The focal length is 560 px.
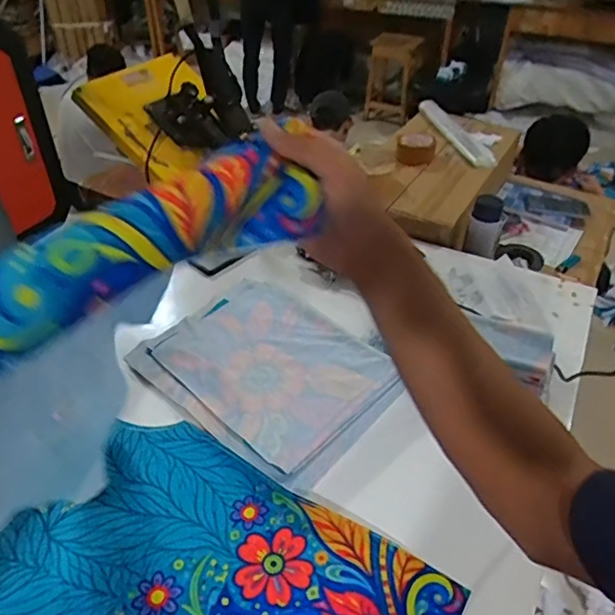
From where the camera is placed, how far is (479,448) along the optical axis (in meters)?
0.412

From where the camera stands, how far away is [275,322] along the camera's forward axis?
0.964 metres

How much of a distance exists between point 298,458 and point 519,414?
0.398 meters

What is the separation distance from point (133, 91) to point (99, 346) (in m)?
1.039

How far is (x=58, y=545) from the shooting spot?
0.700m

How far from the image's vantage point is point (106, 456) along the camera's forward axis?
31.21 inches

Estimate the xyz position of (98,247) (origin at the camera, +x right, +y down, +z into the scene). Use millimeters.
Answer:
(-105, -30, 280)

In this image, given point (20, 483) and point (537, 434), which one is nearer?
point (537, 434)

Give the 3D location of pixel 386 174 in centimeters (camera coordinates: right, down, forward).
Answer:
(18.5, -31.2, 130.0)

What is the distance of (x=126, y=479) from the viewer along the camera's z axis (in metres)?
0.771

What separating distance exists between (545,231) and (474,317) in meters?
0.592

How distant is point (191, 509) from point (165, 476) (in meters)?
0.066

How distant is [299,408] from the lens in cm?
82.4

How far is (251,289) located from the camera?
1033 millimetres

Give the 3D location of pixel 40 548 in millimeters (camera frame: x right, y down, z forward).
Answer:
(-335, 302, 695)

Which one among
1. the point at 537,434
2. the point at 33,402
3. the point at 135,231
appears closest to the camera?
the point at 135,231

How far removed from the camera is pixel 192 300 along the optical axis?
108.5 centimetres

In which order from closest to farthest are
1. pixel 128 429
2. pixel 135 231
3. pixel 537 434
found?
pixel 135 231
pixel 537 434
pixel 128 429

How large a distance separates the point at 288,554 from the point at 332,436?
16.5 centimetres

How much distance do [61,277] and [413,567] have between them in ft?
1.945

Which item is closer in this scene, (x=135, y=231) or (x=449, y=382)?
(x=135, y=231)

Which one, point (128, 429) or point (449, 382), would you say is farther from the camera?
point (128, 429)

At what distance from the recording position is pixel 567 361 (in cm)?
95.3
